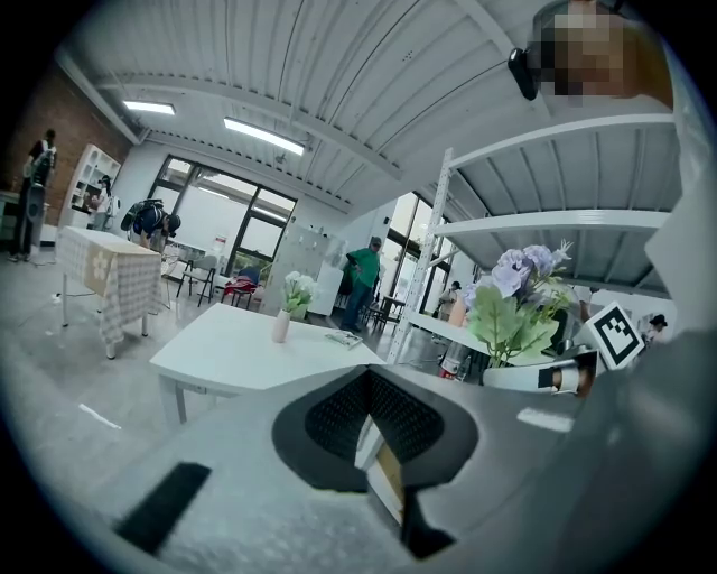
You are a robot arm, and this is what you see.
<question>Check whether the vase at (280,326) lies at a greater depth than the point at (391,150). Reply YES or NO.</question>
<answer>NO</answer>
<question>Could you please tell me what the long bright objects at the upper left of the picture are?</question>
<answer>Ceiling lights.</answer>
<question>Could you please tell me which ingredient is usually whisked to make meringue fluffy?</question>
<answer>Egg whites.</answer>
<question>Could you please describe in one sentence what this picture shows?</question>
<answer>A wide-angle view from a gripper shows a bright room with white tables, metal shelving, artificial-looking flowers and several people in the background.</answer>
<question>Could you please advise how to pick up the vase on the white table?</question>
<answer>Grip its body gently, keeping it upright.</answer>
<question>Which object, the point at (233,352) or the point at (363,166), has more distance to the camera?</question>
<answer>point at (363,166)</answer>
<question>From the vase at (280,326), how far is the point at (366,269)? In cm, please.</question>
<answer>230</answer>
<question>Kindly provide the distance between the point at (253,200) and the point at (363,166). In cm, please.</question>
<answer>258</answer>
